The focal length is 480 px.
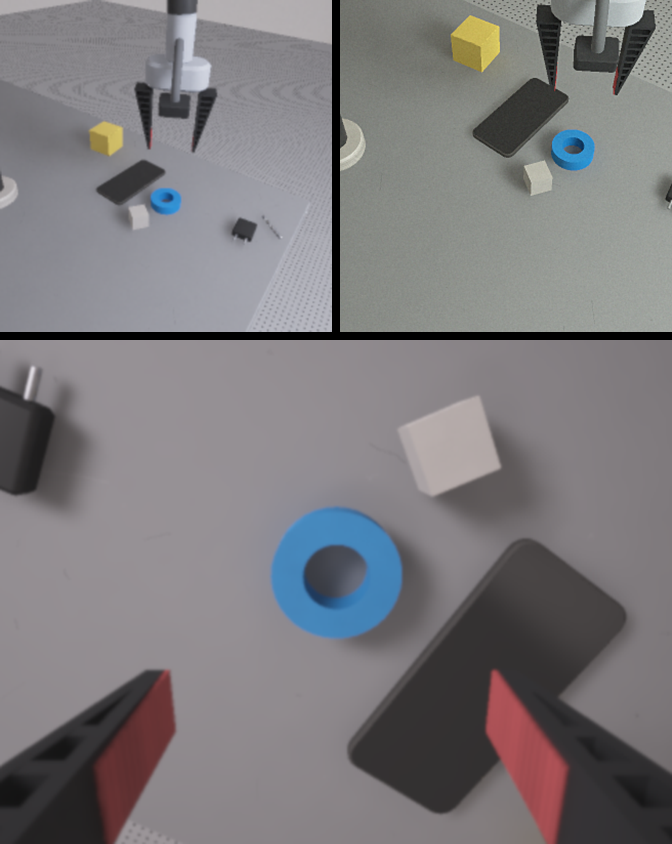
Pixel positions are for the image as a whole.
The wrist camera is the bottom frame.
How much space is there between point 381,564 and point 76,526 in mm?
152

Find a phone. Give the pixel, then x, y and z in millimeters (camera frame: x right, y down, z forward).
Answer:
(453, 672), at (62, 43, 256)

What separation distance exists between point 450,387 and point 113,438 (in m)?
0.160

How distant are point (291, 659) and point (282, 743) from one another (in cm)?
5.4

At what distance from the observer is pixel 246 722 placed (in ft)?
0.891

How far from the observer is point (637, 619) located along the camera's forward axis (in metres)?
0.258

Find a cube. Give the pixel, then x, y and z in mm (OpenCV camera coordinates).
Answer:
(450,448), at (48, -60, 201)

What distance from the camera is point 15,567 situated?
24.3 cm

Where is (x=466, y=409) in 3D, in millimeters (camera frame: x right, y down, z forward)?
(53, -74, 196)

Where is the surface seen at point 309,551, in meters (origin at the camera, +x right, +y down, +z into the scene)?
(-0.012, -0.019, 0.224)

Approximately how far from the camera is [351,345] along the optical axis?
0.710ft

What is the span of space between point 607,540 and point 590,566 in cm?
1.5

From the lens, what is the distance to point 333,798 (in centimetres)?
28.8

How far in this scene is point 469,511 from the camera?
0.239 meters

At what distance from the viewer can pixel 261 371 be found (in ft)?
0.718

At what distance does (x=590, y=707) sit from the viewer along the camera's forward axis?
0.273 metres
